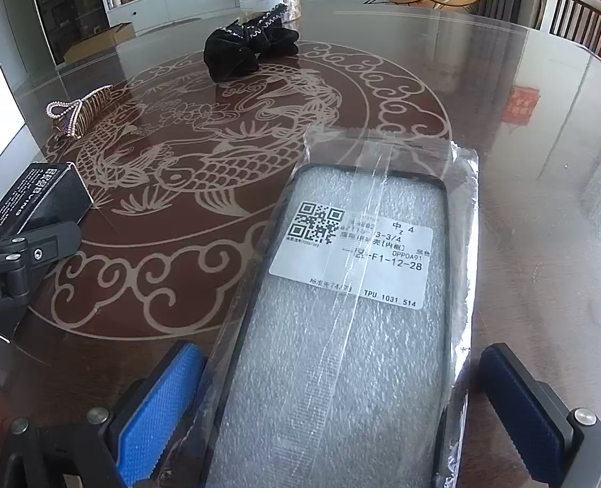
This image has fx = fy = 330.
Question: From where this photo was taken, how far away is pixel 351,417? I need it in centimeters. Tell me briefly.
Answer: About 8.9 cm from the camera.

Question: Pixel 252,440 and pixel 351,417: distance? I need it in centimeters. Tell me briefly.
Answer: Straight line: 3.2 cm.

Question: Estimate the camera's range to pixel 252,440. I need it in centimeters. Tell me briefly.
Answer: About 8.9 cm.

